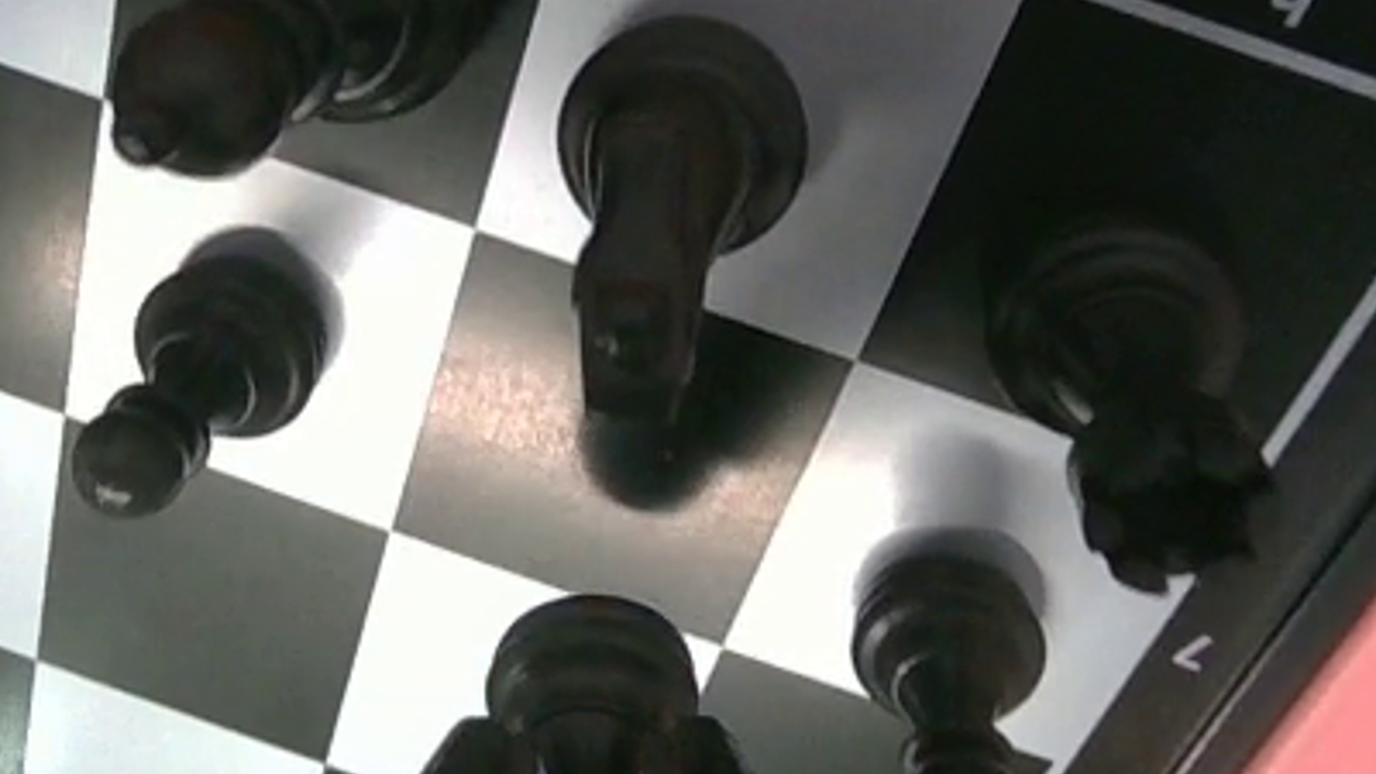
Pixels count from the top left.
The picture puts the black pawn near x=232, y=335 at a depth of 10.7 cm.
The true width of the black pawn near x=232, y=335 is 1.3 cm.
